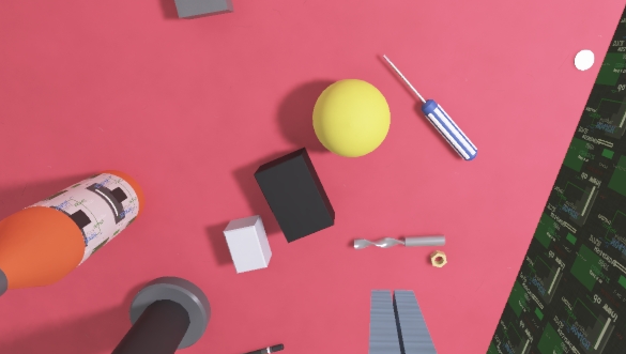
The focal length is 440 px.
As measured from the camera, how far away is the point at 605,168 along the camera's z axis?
0.79 m

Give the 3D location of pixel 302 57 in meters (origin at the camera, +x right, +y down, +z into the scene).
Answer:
(-0.010, -0.120, 0.445)

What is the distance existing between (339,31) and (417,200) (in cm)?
19.6

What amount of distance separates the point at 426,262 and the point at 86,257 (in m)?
0.34

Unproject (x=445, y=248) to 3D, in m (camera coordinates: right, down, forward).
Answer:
(0.153, 0.082, 0.490)

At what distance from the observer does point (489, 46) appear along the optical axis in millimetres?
428

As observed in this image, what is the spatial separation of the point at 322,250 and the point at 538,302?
0.66 m

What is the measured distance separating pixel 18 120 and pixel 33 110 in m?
0.02

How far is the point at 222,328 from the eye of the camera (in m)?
0.54

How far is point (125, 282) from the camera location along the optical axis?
0.53 metres

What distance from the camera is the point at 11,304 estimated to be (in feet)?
1.80

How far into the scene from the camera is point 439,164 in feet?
1.52

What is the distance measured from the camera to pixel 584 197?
32.86 inches

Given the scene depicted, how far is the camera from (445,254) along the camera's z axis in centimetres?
49.1

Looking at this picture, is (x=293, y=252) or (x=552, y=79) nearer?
(x=552, y=79)
